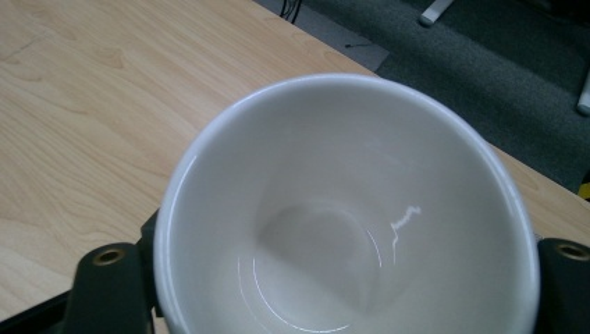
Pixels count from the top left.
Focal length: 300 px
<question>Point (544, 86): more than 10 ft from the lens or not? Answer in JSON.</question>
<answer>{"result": false}</answer>
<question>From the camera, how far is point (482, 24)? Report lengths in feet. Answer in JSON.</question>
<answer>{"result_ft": 4.9}</answer>
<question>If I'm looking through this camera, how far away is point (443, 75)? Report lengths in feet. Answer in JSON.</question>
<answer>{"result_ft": 4.3}</answer>
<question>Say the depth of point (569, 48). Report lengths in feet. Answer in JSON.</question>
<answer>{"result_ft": 4.9}</answer>
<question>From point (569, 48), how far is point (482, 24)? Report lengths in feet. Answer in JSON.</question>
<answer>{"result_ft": 1.5}</answer>
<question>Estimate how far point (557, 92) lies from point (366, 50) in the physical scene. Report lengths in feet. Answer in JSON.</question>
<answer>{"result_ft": 2.9}</answer>
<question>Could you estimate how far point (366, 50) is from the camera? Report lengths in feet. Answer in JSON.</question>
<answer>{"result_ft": 4.3}</answer>
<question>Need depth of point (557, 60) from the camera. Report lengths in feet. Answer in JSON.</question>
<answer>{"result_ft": 4.8}</answer>
